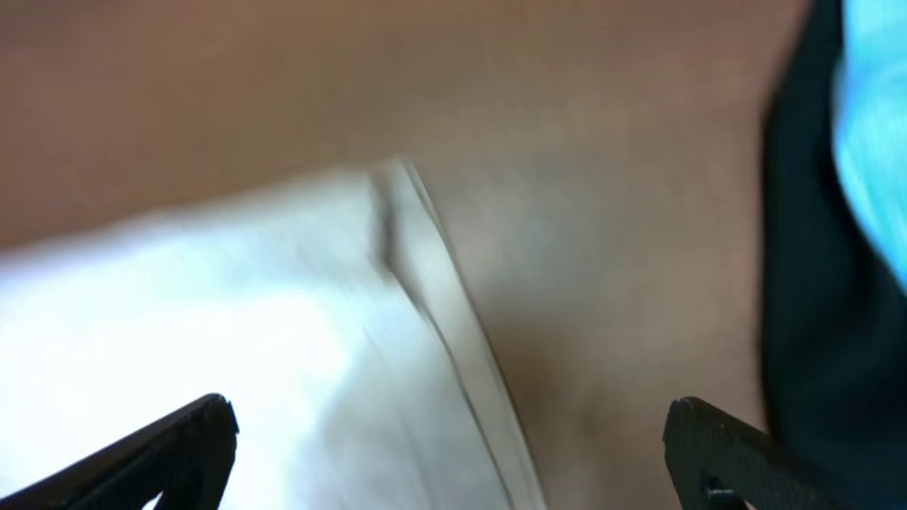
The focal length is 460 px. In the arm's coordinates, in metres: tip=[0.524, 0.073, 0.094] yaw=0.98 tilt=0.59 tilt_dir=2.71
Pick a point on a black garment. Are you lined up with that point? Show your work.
Black garment: at (836, 303)
Where the gripper would land: (474, 373)
Offset right in the picture ≈ 0.132 m
Offset up in the picture ≈ 0.029 m
Picture right, in the arm's axes = (cos(yaw), sin(yaw)) = (cos(0.98), sin(0.98)) = (0.557, 0.830)
Picture up, in the arm's axes = (-sin(yaw), cos(yaw)) = (-0.830, 0.557)
Move = offset right · picture right + offset up · picture up = 0.132 · (0.557, 0.830) + 0.029 · (-0.830, 0.557) = (0.049, 0.126) m
Goal = tip + move = (0.524, 0.073) + (0.049, 0.126) = (0.573, 0.199) m
Length of the move = √(0.049² + 0.126²) = 0.135 m
Lined up (within 0.02 m)? 0.135 ≥ 0.02, so no
